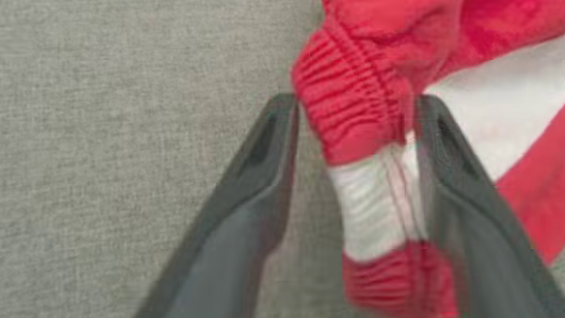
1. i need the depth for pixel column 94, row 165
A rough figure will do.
roughly 17 cm
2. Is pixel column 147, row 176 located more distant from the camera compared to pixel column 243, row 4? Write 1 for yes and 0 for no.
0
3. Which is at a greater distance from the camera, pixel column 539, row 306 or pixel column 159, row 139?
pixel column 159, row 139
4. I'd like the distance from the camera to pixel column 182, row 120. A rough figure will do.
roughly 19 cm
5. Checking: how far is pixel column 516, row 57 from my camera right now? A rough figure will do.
roughly 16 cm
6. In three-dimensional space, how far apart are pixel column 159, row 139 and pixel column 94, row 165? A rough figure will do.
roughly 2 cm
